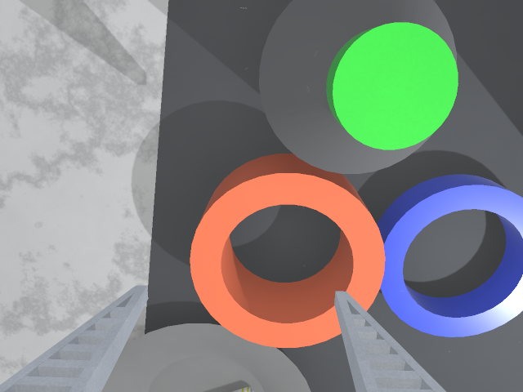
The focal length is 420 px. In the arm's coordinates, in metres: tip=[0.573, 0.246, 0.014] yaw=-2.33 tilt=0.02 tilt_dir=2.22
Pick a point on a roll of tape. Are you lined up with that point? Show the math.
Roll of tape: pixel (292, 301)
Going straight down, the gripper lands at: (253, 203)
Error right in the image ~ 0.027 m
Error up in the image ~ -0.059 m
Image right, in the arm's axes = (cos(yaw), sin(yaw)) = (cos(-2.33), sin(-2.33)) = (-0.688, -0.725)
Image up, in the arm's axes = (-sin(yaw), cos(yaw)) = (0.725, -0.688)
Move = error right * image right + error up * image up = 0.027 * (-0.688, -0.725) + (-0.059) * (0.725, -0.688) = (-0.061, 0.021) m
Target = tip + move = (0.573, 0.246) + (-0.061, 0.021) = (0.512, 0.267) m
Distance to move = sqrt((-0.061)**2 + 0.021**2) = 0.065 m
Lined up (within 0.02 m)? 0.065 >= 0.02, so no
